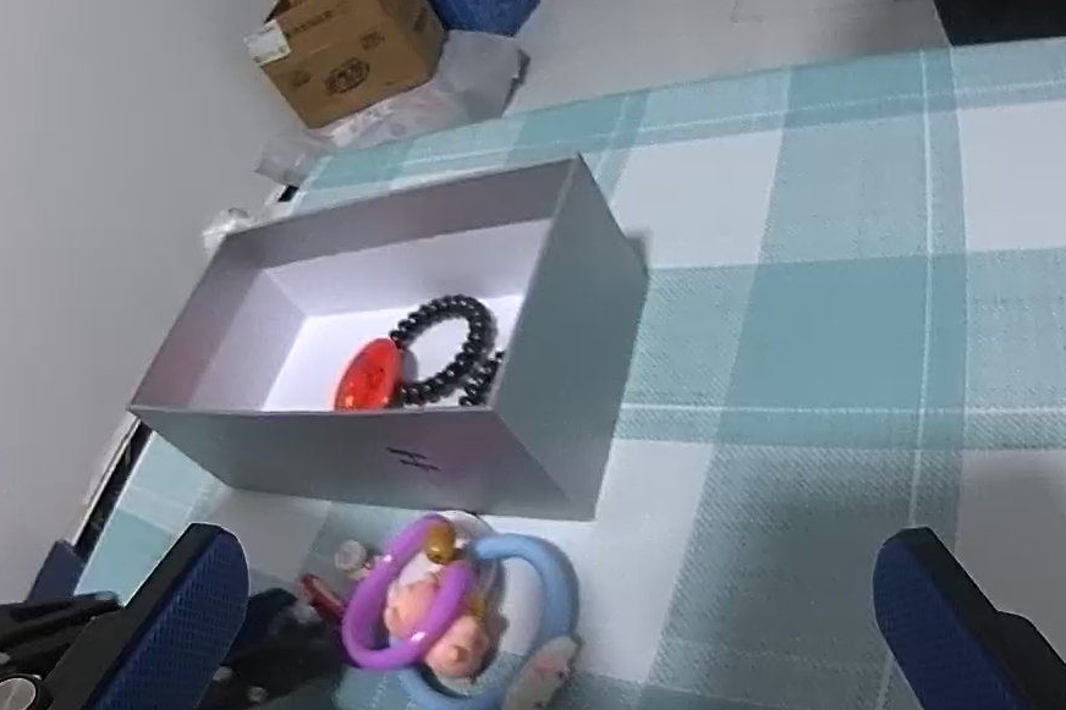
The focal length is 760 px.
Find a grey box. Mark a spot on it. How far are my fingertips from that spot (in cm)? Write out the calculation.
Where the fingertips would meet: pixel (570, 521), depth ~ 12.9 cm
Grey box: pixel (241, 379), depth ~ 32.1 cm
Forward = object depth - fingertip depth = 32.1 - 12.9 = 19.2 cm
Right of the fingertips ~ -14.8 cm
Down from the fingertips ~ -0.7 cm
Total distance = sqrt(forward**2 + right**2 + down**2) = sqrt(19.2**2 + (-14.8)**2 + (-0.7)**2) = 24.3 cm
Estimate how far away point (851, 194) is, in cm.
26.0
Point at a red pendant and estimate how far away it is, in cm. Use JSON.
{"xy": [371, 379], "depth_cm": 29.1}
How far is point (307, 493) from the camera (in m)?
0.276
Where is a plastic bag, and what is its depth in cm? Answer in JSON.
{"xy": [479, 70], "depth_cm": 123.1}
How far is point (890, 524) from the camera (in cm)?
18.0
